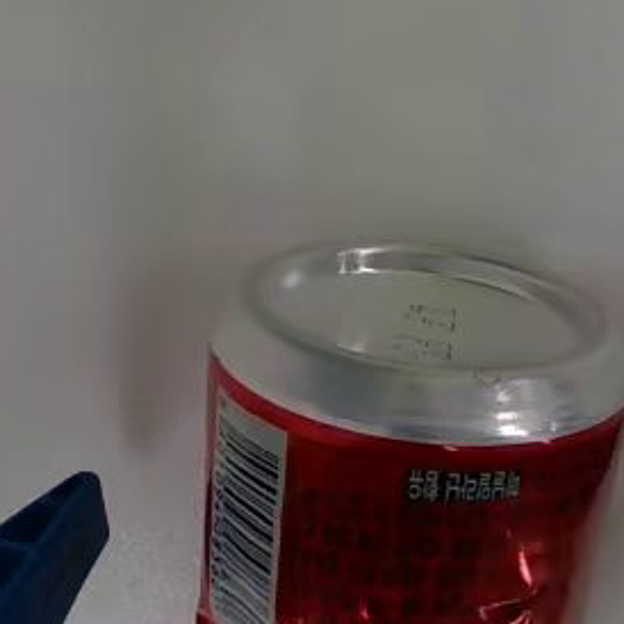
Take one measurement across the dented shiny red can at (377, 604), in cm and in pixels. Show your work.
Real size: about 4.3 cm
Edges: (202, 596), (568, 614)
Size in the image = sqrt((568 - 202)^2 + (614 - 596)^2) = 366 px
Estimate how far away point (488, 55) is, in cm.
13.0
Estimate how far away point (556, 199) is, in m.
0.135
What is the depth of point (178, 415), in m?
0.145
